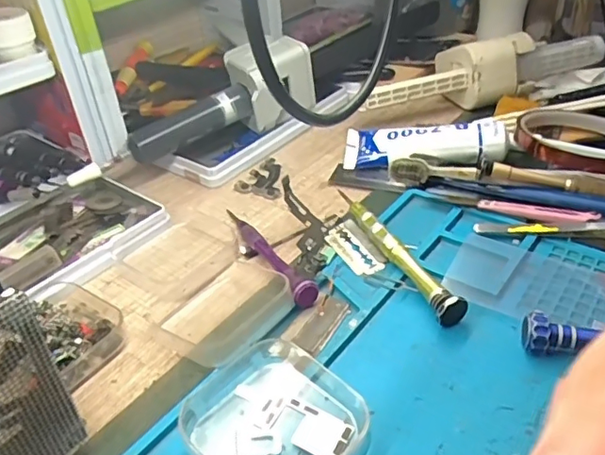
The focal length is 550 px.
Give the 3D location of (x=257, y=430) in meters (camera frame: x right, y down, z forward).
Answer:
(-0.018, 0.084, 0.227)

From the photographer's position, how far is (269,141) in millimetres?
432

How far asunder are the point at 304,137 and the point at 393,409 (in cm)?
27.1

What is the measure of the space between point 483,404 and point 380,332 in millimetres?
58

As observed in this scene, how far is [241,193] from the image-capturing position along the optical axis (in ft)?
1.299

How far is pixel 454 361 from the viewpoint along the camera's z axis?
256 mm

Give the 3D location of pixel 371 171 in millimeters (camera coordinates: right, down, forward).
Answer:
(50, -41, 397)

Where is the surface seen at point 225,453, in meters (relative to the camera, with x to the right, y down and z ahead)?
(-0.031, 0.090, 0.220)

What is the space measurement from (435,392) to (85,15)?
1.088 ft

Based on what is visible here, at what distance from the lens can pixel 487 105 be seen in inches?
18.12

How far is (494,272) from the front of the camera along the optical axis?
0.973ft

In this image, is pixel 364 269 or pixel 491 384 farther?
pixel 364 269

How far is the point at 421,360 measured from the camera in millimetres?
257

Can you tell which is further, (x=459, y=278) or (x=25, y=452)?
(x=459, y=278)

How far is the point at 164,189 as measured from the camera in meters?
0.408

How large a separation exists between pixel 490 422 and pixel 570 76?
362 millimetres

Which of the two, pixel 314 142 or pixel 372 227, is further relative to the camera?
pixel 314 142

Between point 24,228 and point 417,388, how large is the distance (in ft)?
0.902

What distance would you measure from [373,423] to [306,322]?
6.6 centimetres

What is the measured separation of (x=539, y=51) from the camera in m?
0.459

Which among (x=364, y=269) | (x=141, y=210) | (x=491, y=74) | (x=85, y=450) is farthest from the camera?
(x=491, y=74)

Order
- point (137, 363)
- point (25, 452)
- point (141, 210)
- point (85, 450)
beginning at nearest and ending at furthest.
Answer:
point (25, 452)
point (85, 450)
point (137, 363)
point (141, 210)

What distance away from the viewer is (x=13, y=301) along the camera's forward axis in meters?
0.186
